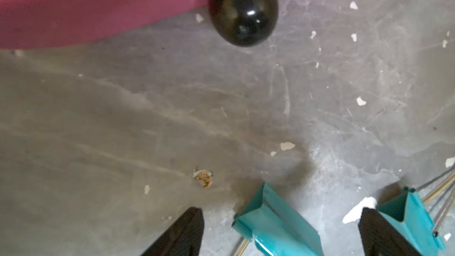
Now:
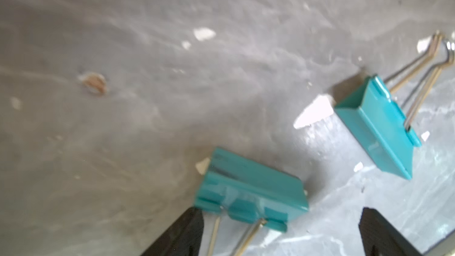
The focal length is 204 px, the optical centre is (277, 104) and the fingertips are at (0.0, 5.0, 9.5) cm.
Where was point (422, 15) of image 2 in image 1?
[451, 139]
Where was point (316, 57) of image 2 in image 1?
[367, 167]
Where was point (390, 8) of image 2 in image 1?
[426, 132]
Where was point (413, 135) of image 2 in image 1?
[439, 240]
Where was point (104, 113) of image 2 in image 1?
[205, 201]
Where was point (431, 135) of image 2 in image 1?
[452, 236]
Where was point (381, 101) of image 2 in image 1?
[416, 210]
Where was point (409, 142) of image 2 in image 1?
[435, 245]
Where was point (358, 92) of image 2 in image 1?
[398, 203]
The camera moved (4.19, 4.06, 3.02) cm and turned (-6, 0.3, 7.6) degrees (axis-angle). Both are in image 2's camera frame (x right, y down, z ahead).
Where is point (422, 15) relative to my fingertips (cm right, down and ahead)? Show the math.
Match in image 1: (451, 139)
Lens distortion: small, but non-square pixels can throw off triangulation
Estimated depth ≈ 12.0 cm
Right of the camera ≈ 8.6 cm
Down from the camera ≈ -4.9 cm
From the fingertips = (right, down, depth) - fingertips = (8.6, -4.9, 12.0) - (0.0, 5.0, 9.5) = (8.6, -9.9, 2.5) cm
Between the fingers? no
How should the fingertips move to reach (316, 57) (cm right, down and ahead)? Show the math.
Match in image 1: (367, 167)
Lens distortion: small, but non-square pixels can throw off triangulation
Estimated depth ≈ 10.9 cm
Right of the camera = (x - centre x) * depth / focal length = (316 - 277) * 10.9 / 204 = 2.1 cm
Down from the camera = (y - centre y) * depth / focal length = (57 - 104) * 10.9 / 204 = -2.5 cm
From the fingertips = (right, down, depth) - fingertips = (2.1, -2.5, 10.9) - (0.0, 5.0, 9.5) = (2.1, -7.5, 1.4) cm
Between the fingers? no
